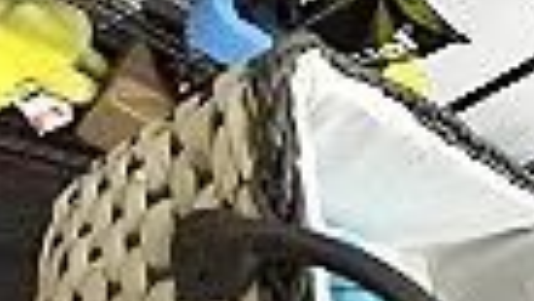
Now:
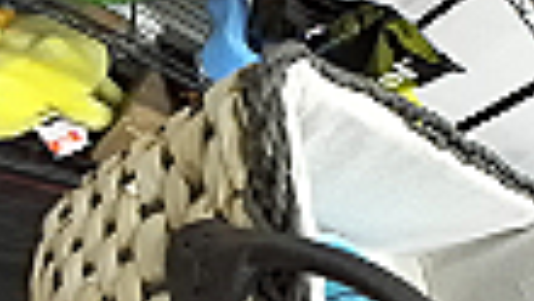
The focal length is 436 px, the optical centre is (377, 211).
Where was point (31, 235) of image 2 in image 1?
[18, 215]
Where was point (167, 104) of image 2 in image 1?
[153, 76]
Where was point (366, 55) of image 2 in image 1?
[366, 23]
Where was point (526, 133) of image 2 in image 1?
[529, 108]
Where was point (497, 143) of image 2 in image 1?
[499, 118]
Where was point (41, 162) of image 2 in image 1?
[20, 137]
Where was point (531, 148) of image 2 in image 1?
out of view
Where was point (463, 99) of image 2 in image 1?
[465, 72]
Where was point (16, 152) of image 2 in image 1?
out of view
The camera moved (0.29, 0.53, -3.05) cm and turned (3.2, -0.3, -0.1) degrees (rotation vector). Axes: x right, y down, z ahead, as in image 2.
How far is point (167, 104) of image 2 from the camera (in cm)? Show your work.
In image 1: (153, 76)
Lens distortion: small
With the camera's turn undone = (153, 76) rotated by (-3.2, 0.3, 0.1) degrees = (160, 102)
Shift in x = 160 - 167 = -7 px, too small to triangulate
Estimated depth ≈ 90.3 cm
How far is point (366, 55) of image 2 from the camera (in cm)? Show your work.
In image 1: (366, 23)
Lens distortion: small
With the camera's turn undone = (366, 23) rotated by (-3.2, 0.3, 0.1) degrees = (369, 51)
Shift in y = 51 - 55 = -4 px, too small to triangulate
Estimated depth ≈ 71.4 cm
